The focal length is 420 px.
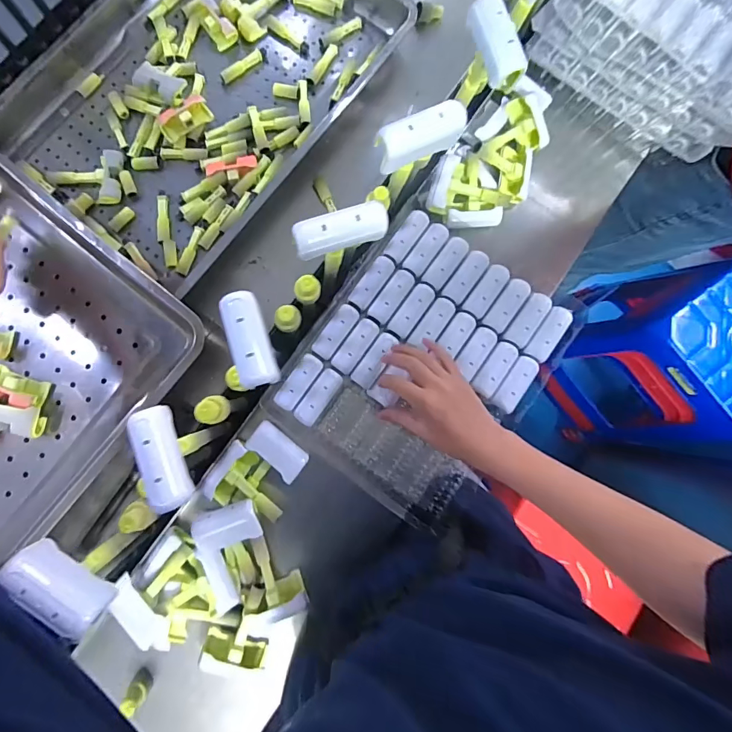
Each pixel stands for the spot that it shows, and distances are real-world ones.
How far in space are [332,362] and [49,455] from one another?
36.3cm

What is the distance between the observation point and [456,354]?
22.13 inches

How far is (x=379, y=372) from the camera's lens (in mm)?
555

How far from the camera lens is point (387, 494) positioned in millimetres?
580

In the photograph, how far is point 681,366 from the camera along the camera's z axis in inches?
36.20

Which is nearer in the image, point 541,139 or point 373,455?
point 373,455

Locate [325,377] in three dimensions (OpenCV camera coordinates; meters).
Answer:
(-0.055, 0.011, 0.540)

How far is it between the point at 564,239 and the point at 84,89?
0.744m

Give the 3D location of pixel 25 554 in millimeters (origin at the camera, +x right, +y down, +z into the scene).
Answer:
(-252, 138, 301)

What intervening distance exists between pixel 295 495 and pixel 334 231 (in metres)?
0.379

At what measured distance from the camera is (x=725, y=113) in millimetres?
540

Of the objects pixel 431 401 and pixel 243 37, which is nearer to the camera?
pixel 431 401

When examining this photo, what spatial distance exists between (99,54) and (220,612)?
2.640ft

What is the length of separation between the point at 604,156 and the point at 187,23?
680 millimetres

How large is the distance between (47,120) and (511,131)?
698mm

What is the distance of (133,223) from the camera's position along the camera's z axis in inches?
21.94

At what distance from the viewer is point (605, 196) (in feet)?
2.236

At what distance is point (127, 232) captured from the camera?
1.819ft

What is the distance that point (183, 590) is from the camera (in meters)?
0.513

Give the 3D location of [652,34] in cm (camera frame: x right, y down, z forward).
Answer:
(33.4, -39.4, 49.9)

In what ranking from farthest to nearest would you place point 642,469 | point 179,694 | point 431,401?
point 642,469
point 179,694
point 431,401

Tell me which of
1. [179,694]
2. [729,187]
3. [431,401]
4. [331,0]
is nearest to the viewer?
[431,401]

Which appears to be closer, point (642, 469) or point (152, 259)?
point (152, 259)
